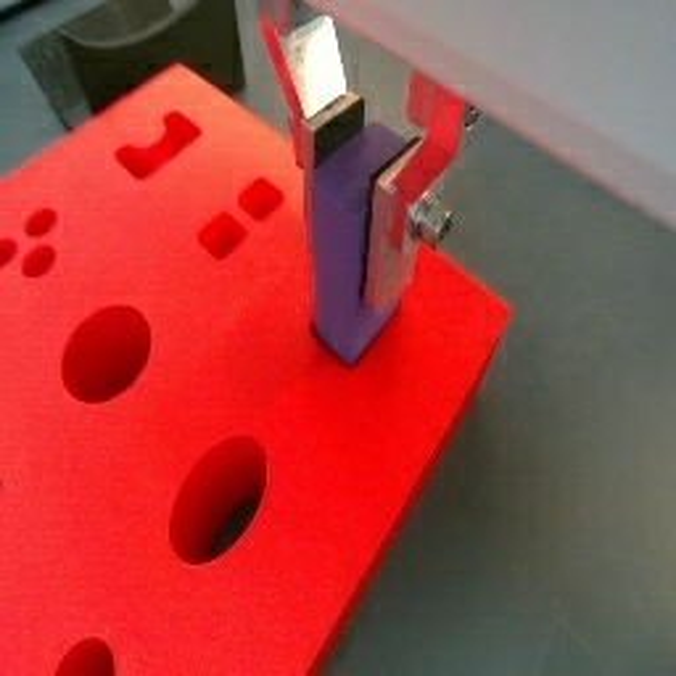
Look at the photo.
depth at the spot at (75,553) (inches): 5.1
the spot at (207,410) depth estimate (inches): 6.0
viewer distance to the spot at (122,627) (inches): 4.8
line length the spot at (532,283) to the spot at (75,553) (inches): 9.6
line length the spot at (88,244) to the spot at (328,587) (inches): 6.1
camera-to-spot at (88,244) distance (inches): 7.4
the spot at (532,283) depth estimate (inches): 9.6
